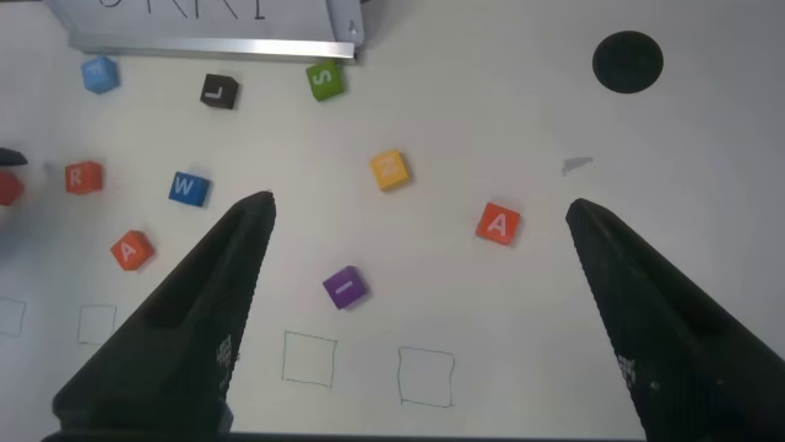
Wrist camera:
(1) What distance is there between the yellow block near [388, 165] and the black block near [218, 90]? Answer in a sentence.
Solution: Measured point to point, the yellow block near [388, 165] and the black block near [218, 90] are 193 mm apart.
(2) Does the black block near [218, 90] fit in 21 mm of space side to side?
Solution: no
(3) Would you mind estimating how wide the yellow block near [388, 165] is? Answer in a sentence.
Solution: The true width of the yellow block near [388, 165] is 28 mm.
